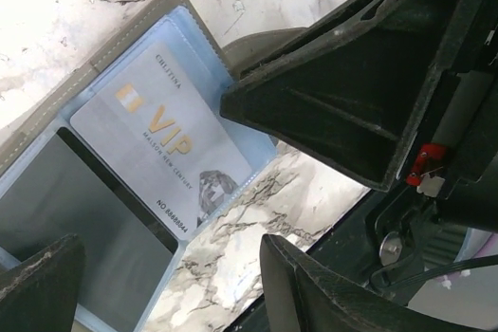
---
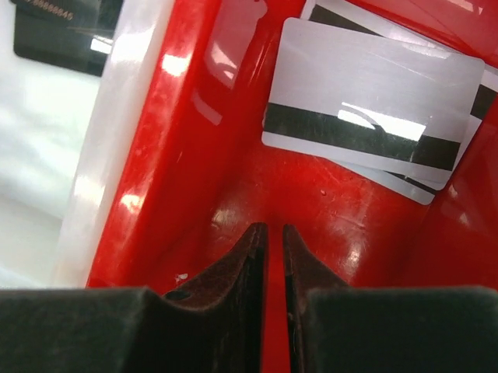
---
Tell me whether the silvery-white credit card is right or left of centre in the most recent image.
right
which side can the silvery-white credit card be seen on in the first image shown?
left
